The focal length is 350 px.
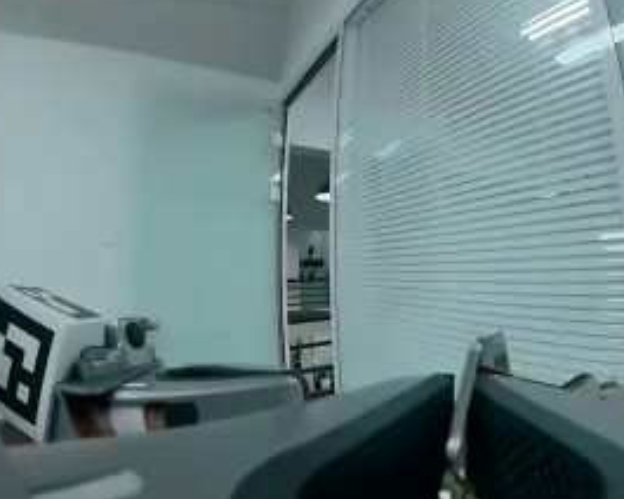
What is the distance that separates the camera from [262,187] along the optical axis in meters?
2.247

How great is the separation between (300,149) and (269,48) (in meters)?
0.746

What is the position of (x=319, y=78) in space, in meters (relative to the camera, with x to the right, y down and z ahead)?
(-0.006, -0.946, 1.918)

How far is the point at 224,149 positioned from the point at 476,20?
1.731 m

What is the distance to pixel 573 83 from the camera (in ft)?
1.525

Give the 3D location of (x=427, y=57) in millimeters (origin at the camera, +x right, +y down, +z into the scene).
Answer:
(300, -556, 900)

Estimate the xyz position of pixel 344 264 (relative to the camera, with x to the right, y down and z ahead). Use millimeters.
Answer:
(116, 57, 1325)

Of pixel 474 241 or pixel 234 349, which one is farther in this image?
pixel 234 349

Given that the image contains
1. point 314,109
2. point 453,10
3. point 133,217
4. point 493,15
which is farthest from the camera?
point 314,109

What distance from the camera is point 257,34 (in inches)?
90.85

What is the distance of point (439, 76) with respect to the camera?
849 mm

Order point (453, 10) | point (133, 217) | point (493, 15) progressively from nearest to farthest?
point (493, 15) → point (453, 10) → point (133, 217)

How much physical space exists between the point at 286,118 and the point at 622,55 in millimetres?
2132

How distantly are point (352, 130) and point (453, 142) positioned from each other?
0.598m

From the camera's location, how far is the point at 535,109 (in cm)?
55.3

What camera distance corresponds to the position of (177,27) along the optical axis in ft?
7.000

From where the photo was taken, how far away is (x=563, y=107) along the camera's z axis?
490mm

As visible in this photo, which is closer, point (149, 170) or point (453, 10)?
point (453, 10)

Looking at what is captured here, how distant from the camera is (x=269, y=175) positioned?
7.421ft

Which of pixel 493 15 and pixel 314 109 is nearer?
pixel 493 15

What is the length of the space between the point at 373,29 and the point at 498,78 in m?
0.781

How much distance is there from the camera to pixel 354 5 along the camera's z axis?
131.6 cm

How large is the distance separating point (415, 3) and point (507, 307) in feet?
3.254
